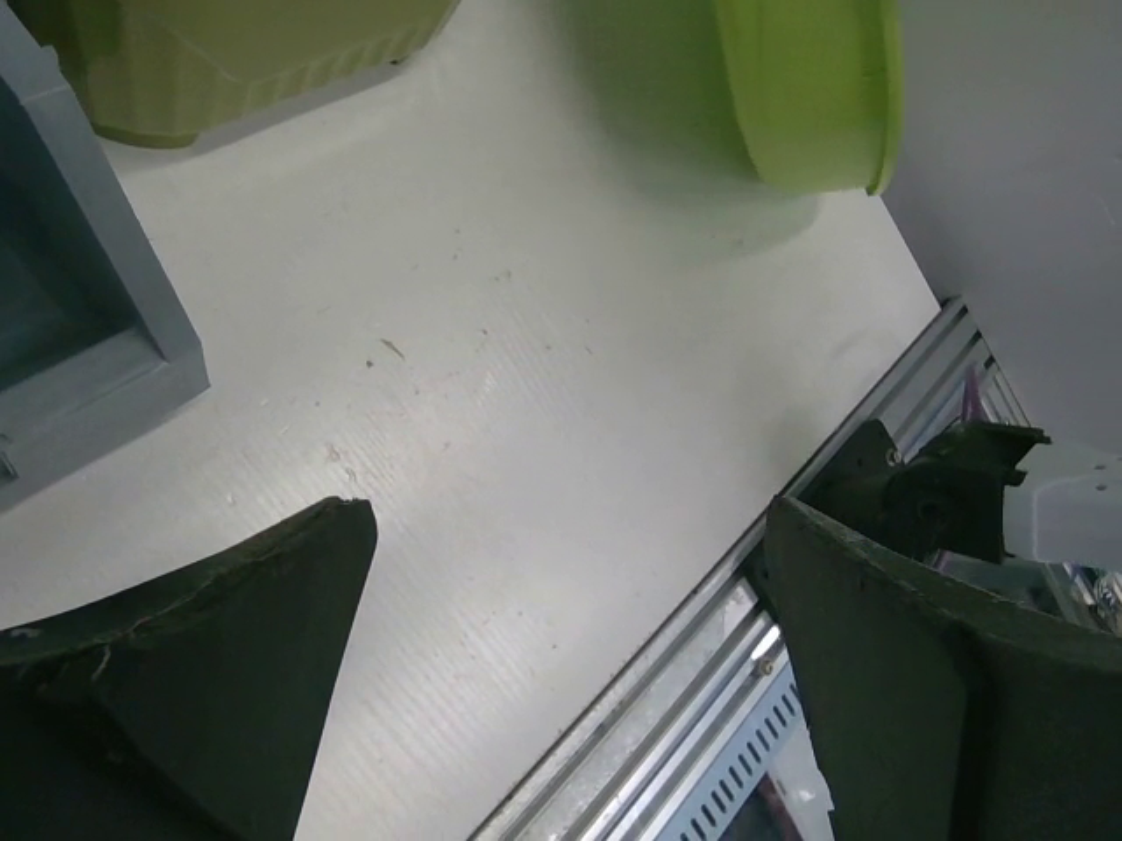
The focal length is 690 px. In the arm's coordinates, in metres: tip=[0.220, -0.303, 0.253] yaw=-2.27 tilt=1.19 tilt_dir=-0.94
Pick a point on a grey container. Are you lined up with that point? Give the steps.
Grey container: pixel (99, 342)
Spot straight below the gripper: (328, 561)
Error right in the image ≈ -0.103 m
Error up in the image ≈ 0.068 m
Image right, in the arm's axes = (cos(yaw), sin(yaw)) = (cos(-2.27), sin(-2.27)) = (-0.644, -0.765)
Image up, in the arm's axes = (-sin(yaw), cos(yaw)) = (0.765, -0.644)
Move = error right · image right + error up · image up = -0.103 · (-0.644, -0.765) + 0.068 · (0.765, -0.644) = (0.118, 0.035) m
Target = tip + move = (0.220, -0.303) + (0.118, 0.035) = (0.338, -0.268) m
Length of the move = √(0.118² + 0.035²) = 0.123 m
Lined up (within 0.02 m)? 0.123 ≥ 0.02, so no
